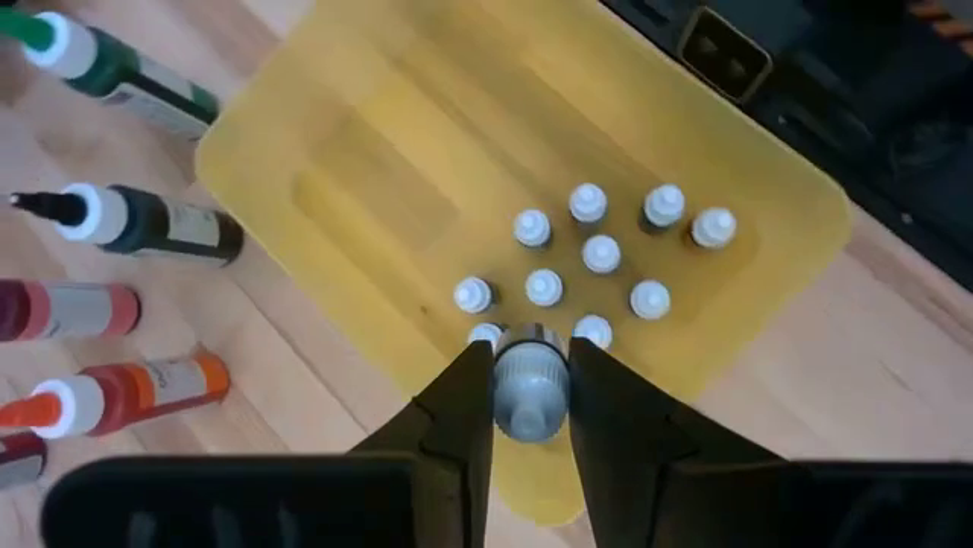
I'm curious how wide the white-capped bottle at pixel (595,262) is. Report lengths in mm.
18 millimetres

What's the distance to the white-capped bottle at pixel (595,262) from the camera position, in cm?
23.2 centimetres

